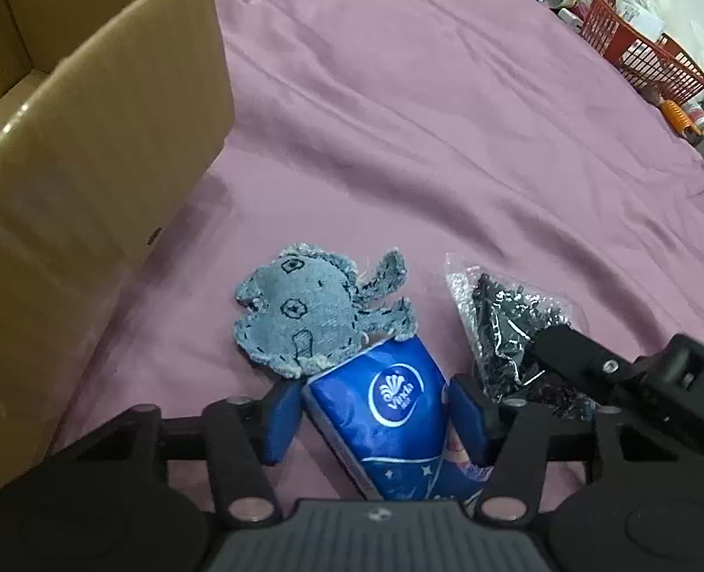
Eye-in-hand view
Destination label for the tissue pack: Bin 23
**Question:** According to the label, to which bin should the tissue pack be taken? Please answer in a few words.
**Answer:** Bin 23

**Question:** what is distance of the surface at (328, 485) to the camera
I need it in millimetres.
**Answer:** 145 millimeters

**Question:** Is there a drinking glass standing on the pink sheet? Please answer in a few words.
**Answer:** No, there is not.

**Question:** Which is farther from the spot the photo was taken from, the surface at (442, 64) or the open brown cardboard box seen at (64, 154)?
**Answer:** the surface at (442, 64)

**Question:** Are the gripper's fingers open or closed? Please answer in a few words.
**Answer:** Open, with the fingers apart

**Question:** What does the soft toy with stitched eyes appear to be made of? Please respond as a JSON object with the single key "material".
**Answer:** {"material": "denim fabric"}

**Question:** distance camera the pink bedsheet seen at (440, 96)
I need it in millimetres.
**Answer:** 265 millimeters

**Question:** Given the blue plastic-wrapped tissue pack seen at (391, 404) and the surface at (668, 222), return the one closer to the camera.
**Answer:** the blue plastic-wrapped tissue pack seen at (391, 404)

